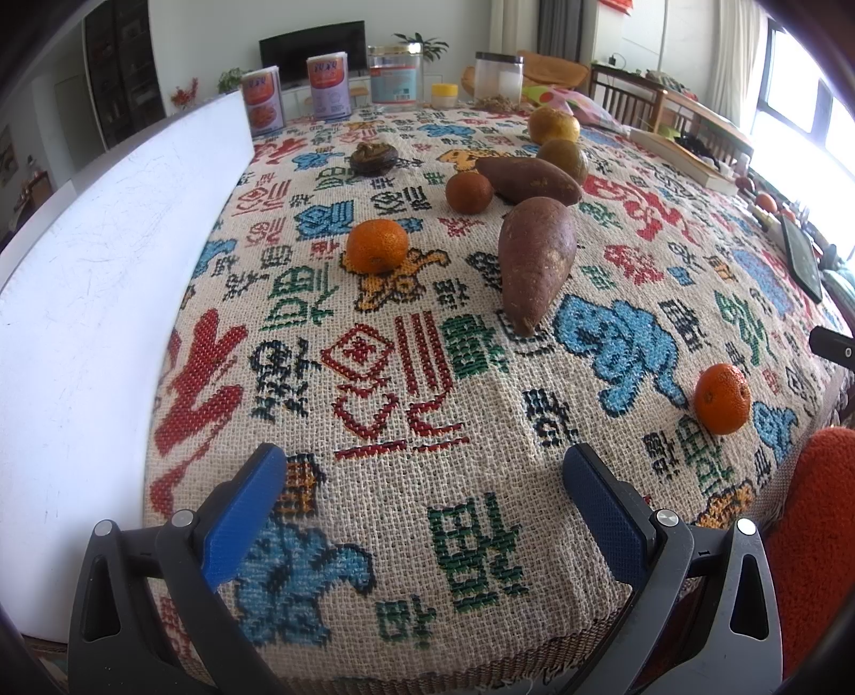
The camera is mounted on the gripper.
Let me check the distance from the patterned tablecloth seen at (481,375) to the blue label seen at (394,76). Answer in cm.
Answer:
51.9
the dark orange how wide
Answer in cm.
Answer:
3.3
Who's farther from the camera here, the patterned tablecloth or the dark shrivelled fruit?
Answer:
dark shrivelled fruit
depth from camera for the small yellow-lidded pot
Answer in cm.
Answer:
43.4
